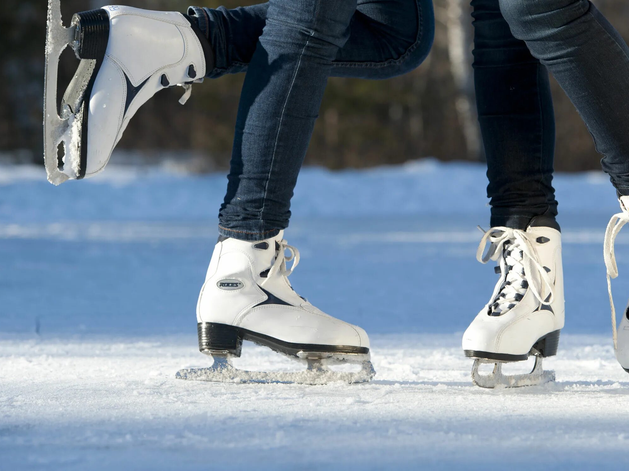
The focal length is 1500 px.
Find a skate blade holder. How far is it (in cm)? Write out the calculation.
Pixel: (299, 377)
Edges: (176, 373), (373, 368)
Apparent span = sqrt((373 - 176)^2 + (373 - 368)^2) = 197 px
Physical span: about 28.8 cm
Distance from the camera = focal length * physical span / apparent span = 1500 * 28.8 / 197 = 219.3 cm
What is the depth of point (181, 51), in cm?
225.5
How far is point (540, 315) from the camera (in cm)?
225.6
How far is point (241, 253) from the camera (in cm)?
220.8
